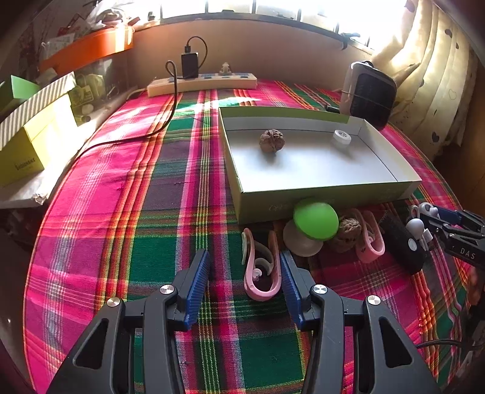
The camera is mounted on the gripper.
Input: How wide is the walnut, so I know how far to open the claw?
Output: 0.027 m
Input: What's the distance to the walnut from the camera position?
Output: 0.188 m
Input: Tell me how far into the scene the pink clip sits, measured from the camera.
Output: 0.122 m
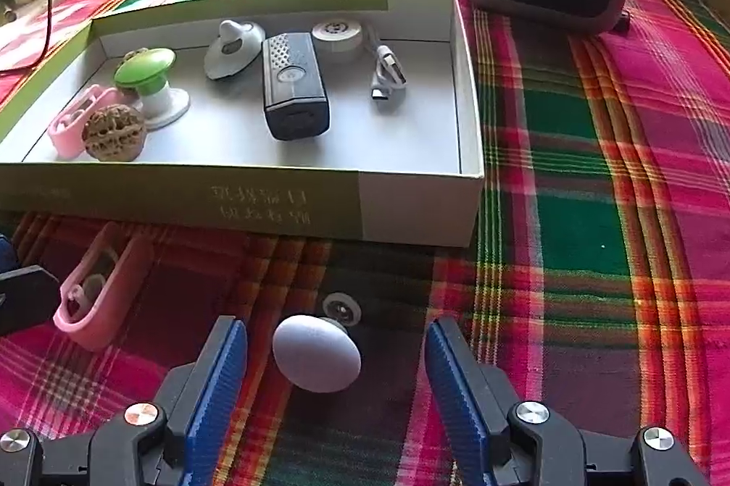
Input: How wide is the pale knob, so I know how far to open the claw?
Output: 0.025 m
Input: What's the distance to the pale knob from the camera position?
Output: 0.113 m
